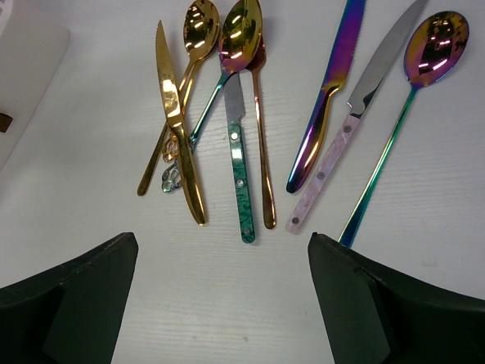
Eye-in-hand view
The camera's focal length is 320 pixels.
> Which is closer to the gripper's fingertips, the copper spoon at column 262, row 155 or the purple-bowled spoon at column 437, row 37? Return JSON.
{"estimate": "copper spoon"}
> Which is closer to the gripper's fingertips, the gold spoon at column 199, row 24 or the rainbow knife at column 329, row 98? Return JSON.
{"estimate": "rainbow knife"}
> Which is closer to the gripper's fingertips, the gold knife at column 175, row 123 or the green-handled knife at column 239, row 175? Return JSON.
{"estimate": "green-handled knife"}
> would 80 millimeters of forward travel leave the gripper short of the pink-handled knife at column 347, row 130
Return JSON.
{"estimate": true}
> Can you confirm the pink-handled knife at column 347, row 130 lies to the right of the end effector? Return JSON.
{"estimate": true}
